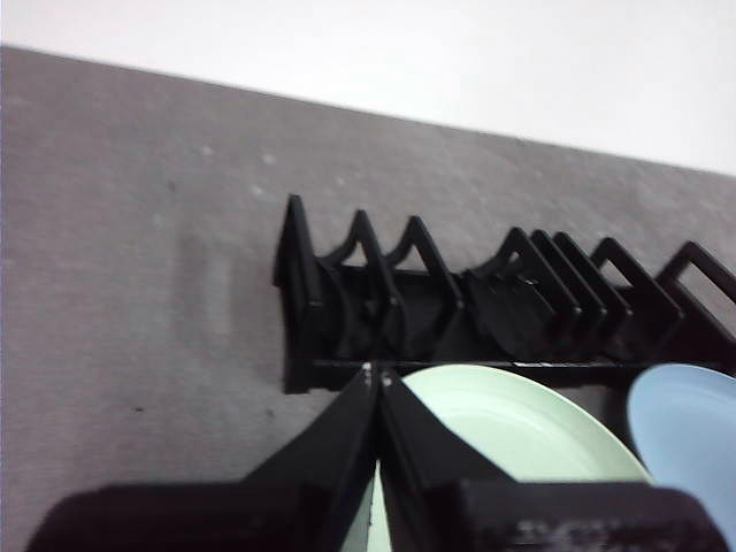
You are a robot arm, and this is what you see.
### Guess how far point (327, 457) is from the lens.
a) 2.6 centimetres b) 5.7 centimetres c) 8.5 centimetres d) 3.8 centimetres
c

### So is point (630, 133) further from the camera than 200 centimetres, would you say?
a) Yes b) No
b

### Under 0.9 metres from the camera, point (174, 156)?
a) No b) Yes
b

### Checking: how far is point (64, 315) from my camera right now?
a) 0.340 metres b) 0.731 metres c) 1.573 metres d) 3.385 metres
a

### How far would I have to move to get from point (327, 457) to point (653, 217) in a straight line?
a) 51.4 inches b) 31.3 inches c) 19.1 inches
b

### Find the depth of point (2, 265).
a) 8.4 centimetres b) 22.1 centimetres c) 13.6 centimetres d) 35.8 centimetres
d

